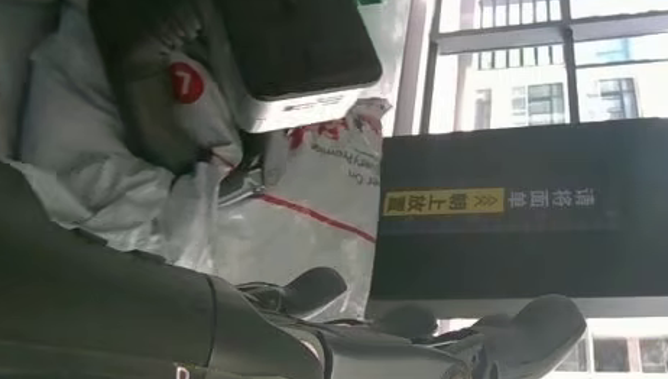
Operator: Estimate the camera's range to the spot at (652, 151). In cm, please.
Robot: 42 cm
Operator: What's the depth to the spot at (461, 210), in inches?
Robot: 18 in
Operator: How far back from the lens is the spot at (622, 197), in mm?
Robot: 412 mm
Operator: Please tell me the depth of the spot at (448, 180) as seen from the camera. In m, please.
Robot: 0.47 m
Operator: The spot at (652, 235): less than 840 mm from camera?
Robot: yes
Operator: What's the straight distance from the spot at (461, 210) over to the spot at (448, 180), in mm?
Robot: 30 mm
